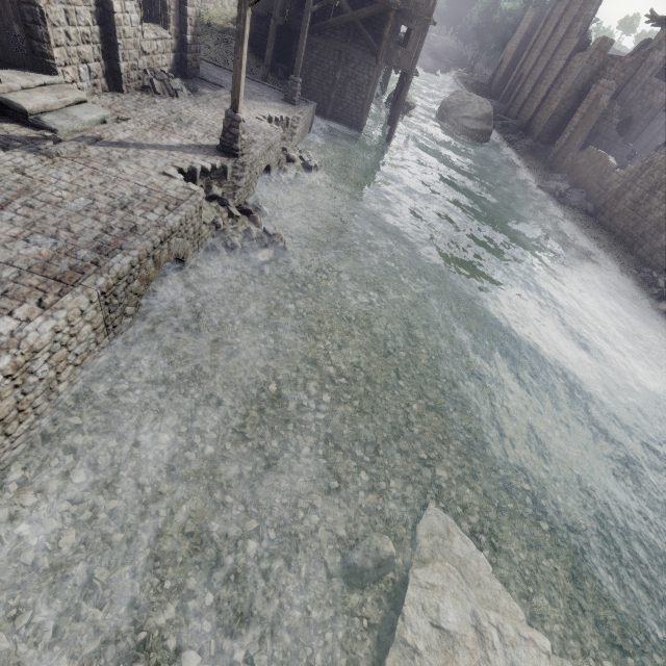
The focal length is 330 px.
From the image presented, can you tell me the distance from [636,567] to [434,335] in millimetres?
7596

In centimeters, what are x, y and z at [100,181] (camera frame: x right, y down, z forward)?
(-582, -379, 834)

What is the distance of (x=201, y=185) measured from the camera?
35.4ft

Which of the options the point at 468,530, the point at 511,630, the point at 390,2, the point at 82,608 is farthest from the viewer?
the point at 390,2

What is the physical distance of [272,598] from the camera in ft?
17.6

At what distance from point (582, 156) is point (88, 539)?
40.1m

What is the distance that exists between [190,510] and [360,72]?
26.7m

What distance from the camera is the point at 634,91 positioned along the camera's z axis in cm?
3238

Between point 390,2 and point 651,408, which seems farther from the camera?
point 390,2

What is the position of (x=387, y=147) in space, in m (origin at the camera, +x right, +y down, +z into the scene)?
(4.13, -14.03, 25.16)

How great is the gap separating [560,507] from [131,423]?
33.3 feet

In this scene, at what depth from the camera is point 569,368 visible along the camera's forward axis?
42.3 feet

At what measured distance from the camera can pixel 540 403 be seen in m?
11.0

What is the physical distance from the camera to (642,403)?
1248cm

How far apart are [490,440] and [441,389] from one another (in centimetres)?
186

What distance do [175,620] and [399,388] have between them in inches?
263

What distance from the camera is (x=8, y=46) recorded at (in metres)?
9.50

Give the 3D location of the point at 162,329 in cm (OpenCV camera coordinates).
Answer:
(-403, -9, 789)

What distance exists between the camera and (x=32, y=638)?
424 centimetres

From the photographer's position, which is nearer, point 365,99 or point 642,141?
point 365,99

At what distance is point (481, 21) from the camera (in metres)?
63.5

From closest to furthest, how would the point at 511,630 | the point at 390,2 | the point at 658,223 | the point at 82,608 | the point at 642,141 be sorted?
the point at 82,608 < the point at 511,630 < the point at 390,2 < the point at 658,223 < the point at 642,141

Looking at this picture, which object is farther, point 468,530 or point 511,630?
point 468,530
